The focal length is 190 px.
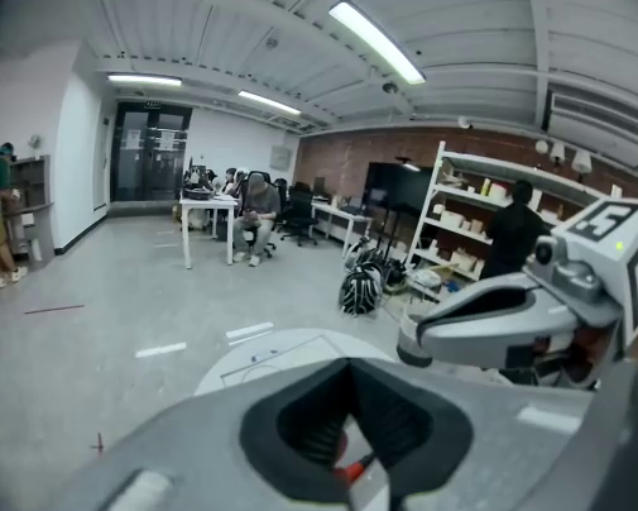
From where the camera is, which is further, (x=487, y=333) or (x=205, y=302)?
(x=205, y=302)

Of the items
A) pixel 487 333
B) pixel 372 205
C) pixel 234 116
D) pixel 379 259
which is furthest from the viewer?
pixel 234 116

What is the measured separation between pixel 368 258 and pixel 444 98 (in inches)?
103.46

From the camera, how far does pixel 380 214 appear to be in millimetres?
3147

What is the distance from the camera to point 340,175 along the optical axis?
394.1 cm

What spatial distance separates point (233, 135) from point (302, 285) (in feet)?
14.111

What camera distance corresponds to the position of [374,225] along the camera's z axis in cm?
326.4

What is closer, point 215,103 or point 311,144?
point 215,103

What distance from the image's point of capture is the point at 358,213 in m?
3.328

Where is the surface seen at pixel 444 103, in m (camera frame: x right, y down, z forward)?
(1.782, -2.312, 2.053)

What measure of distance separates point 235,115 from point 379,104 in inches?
133.46

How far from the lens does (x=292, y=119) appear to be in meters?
3.999

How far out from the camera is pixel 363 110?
3194 mm

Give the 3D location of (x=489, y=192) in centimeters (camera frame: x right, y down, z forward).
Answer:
(184.9, -71.9, 157.9)

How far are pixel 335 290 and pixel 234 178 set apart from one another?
2607mm

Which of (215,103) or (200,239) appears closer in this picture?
(200,239)

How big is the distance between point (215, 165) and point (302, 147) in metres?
2.333

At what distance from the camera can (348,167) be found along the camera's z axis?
376.3 cm

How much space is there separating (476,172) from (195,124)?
218.49 inches

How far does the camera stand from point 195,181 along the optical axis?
7.844 ft

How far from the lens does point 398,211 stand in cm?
261.6

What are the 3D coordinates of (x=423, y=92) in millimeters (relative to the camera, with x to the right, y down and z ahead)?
(1428, -2371, 2024)

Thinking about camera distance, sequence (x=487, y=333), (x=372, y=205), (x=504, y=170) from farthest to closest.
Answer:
(x=372, y=205) > (x=504, y=170) > (x=487, y=333)
